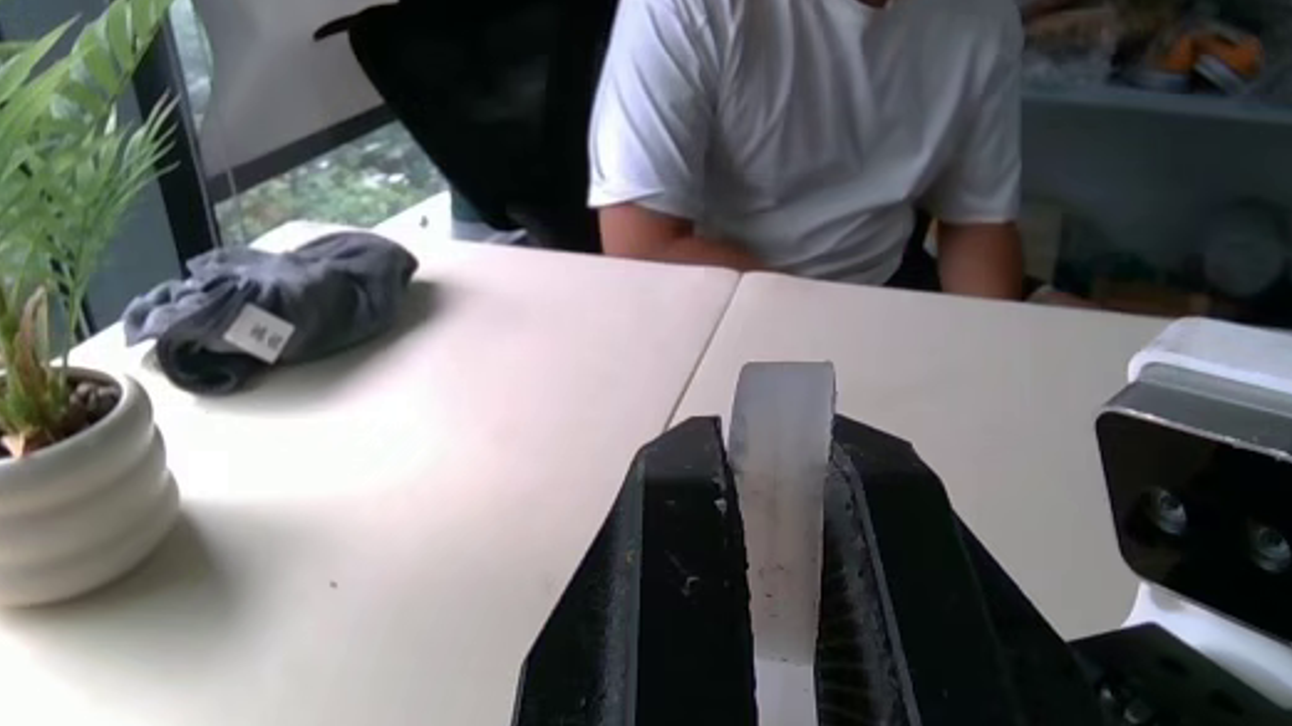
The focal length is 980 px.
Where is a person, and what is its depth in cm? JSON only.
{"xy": [814, 48], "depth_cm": 95.8}
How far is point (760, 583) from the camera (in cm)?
9.1
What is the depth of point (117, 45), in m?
0.36
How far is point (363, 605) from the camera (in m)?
0.42
